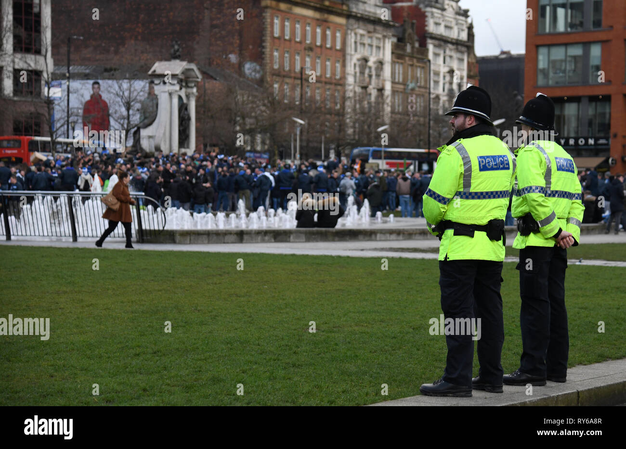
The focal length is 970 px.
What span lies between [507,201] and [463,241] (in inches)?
18.3

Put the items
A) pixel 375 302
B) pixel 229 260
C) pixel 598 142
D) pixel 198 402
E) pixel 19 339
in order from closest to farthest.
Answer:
pixel 198 402 → pixel 19 339 → pixel 375 302 → pixel 229 260 → pixel 598 142

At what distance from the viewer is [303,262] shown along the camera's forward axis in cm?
1708

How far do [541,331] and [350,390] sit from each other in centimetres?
158

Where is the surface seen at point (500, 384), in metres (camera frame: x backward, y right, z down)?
(-6.91, 1.33, 1.14)

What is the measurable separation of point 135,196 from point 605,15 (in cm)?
4694

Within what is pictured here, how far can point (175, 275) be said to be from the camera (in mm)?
14688

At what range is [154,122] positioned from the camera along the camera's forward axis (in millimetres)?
47531

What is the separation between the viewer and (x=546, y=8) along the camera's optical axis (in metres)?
63.6

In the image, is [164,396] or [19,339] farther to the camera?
[19,339]

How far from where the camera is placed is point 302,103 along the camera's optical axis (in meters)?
77.8

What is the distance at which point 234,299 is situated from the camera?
12117 millimetres

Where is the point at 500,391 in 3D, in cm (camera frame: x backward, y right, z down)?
(-686, 132, 118)

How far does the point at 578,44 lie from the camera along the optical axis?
62.0m

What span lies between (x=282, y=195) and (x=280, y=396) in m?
26.6

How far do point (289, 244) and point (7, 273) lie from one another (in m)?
8.85

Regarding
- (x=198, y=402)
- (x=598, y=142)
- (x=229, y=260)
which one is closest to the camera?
(x=198, y=402)

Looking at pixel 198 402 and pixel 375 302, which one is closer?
pixel 198 402

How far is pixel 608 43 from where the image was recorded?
60906mm

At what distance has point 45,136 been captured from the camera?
211 feet

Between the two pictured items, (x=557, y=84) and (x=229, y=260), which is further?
(x=557, y=84)

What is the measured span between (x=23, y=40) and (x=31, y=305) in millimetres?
54820

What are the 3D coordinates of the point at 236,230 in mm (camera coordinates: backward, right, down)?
(-22594, -1786, 146)
